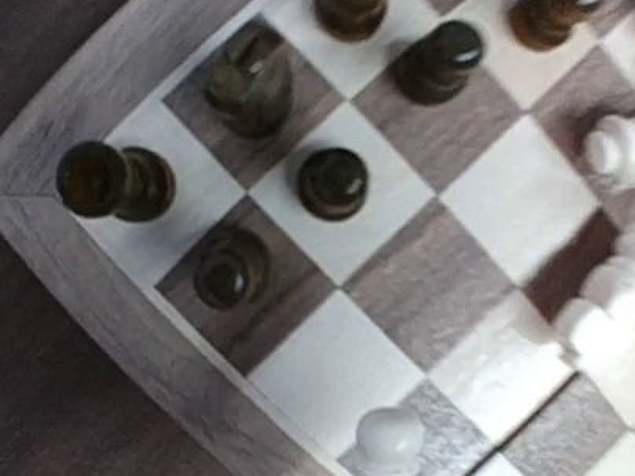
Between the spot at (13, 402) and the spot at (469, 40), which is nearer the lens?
The spot at (469, 40).
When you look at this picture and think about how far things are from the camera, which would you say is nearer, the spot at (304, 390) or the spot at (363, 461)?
The spot at (363, 461).
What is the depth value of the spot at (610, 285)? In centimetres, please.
~10.5 centimetres.
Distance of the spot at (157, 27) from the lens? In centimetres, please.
~11.5 centimetres.
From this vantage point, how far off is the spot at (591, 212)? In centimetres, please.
~11.9 centimetres.
